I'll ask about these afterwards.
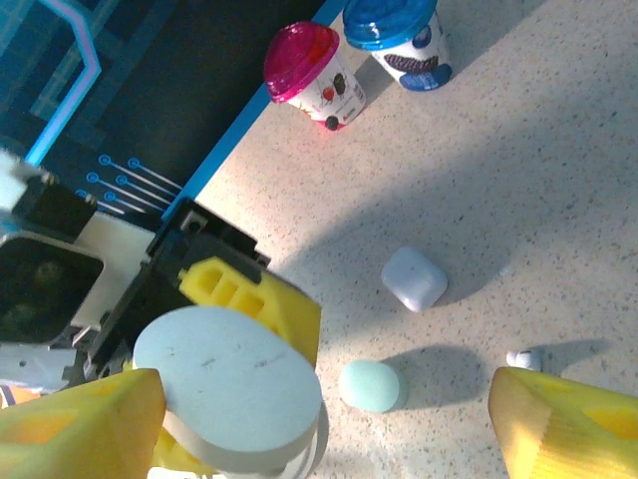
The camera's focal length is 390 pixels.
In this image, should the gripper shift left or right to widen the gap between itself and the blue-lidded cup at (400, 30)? Left.
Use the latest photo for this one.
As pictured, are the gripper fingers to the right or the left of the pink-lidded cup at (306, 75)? Right.
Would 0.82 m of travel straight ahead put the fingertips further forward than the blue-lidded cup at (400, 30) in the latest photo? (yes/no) Yes.
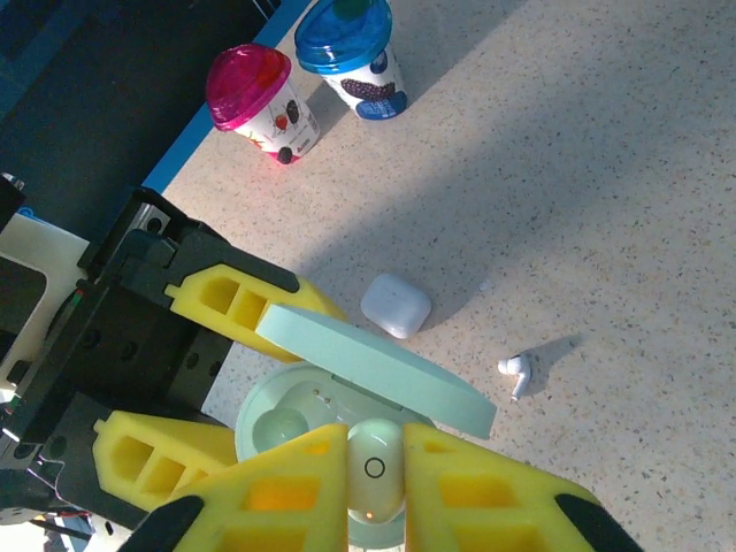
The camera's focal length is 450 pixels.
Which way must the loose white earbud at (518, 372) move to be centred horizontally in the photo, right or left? Left.
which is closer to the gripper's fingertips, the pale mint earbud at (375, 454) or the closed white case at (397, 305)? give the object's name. The pale mint earbud.
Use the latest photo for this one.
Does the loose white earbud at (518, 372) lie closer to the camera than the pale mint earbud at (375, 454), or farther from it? Farther.
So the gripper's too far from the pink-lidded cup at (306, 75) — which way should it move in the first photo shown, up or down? Up.
